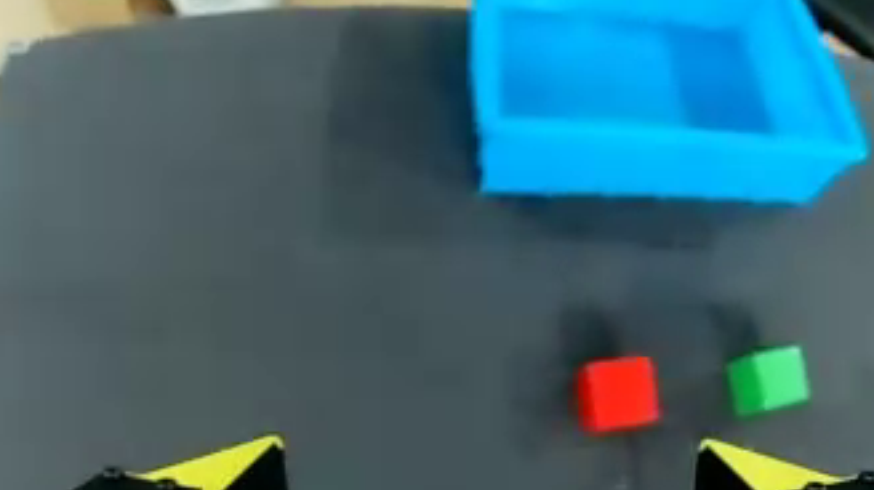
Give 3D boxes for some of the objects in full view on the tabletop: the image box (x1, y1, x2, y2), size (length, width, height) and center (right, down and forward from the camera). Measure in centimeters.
- red cube: [578, 357, 658, 434]; [3.3, 3.2, 2.8]; [8.3, 7.4, 25.5] cm
- green cube: [727, 346, 810, 418]; [3.4, 3.2, 2.9]; [17.3, 7.5, 25.6] cm

